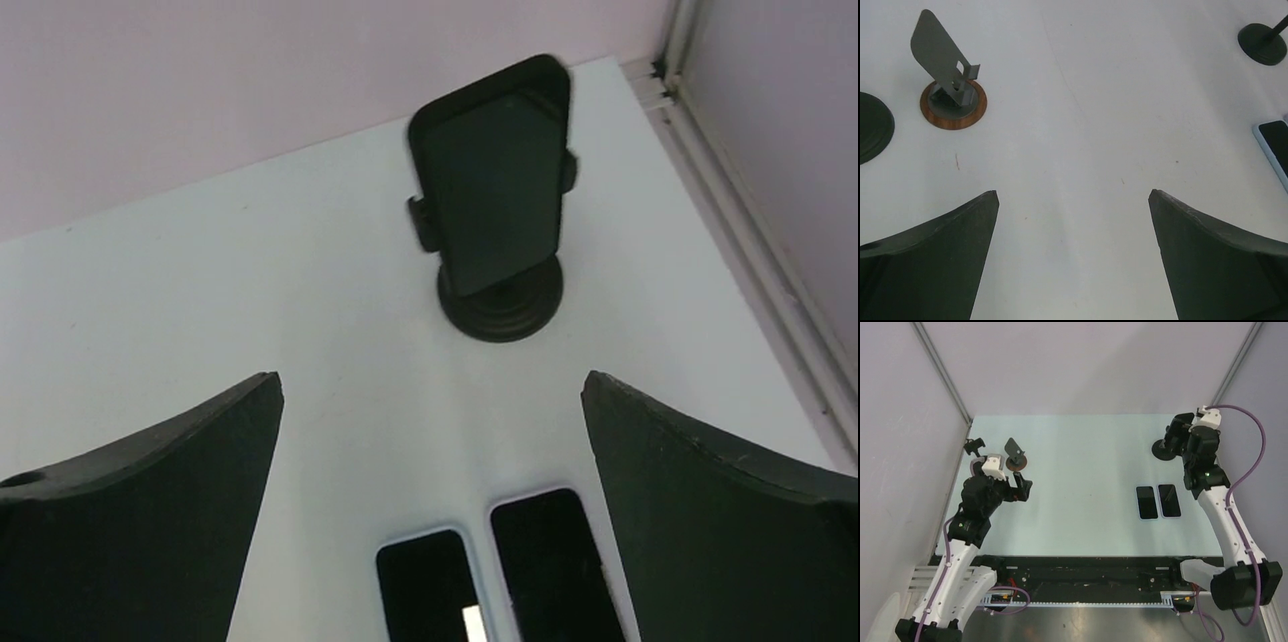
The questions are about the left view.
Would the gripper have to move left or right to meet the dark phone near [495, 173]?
Right.
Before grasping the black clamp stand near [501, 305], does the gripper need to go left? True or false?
false
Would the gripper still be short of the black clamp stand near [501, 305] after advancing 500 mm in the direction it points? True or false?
false
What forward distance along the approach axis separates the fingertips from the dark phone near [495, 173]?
Close to 128 mm.
